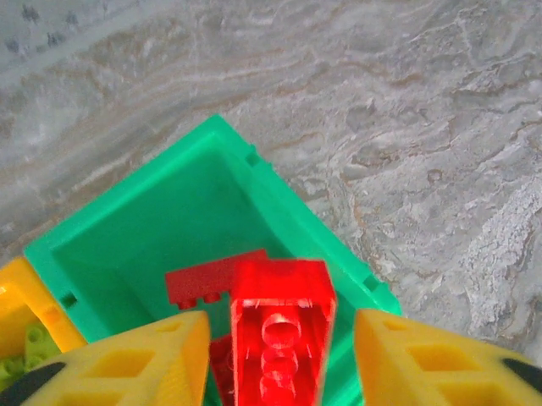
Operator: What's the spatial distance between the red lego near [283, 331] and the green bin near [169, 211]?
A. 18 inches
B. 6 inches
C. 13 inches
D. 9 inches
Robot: B
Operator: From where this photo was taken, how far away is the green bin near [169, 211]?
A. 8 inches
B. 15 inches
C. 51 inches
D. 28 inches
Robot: A
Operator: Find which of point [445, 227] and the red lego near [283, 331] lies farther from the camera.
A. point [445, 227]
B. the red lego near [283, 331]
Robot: A
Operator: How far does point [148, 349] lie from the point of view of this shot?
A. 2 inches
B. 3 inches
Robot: B
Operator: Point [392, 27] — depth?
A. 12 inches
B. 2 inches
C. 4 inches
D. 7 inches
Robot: A
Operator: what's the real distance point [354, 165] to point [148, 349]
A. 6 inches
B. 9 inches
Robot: B
